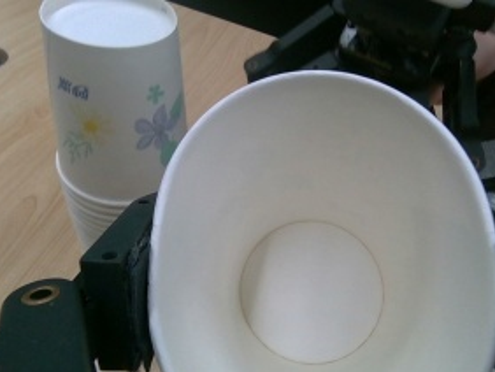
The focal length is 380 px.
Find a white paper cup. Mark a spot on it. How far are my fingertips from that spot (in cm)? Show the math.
Where the fingertips would meet: pixel (297, 217), depth ≈ 11.2 cm
White paper cup: pixel (114, 72), depth ≈ 14.8 cm
Ahead = object depth − fingertip depth = 14.8 − 11.2 = 3.6 cm
Right of the fingertips ≈ -6.8 cm
Down from the fingertips ≈ -5.6 cm
Straight-line distance = √(ahead² + right² + down²) = √(3.6² + (-6.8)² + (-5.6)²) = 9.5 cm
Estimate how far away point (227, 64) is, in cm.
47.0
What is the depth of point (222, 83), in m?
0.441
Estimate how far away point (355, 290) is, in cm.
11.6
